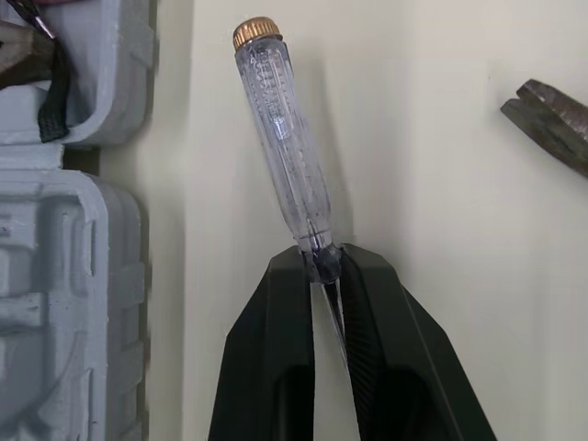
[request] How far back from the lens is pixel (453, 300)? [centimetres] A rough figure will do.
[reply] 10 cm
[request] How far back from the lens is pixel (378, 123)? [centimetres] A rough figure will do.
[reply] 10 cm
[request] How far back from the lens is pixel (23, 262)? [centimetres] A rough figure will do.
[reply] 11 cm
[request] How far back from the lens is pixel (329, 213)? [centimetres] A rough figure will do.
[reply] 10 cm
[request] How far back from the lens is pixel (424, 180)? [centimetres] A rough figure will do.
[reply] 10 cm
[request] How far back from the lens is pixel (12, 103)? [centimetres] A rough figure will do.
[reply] 11 cm
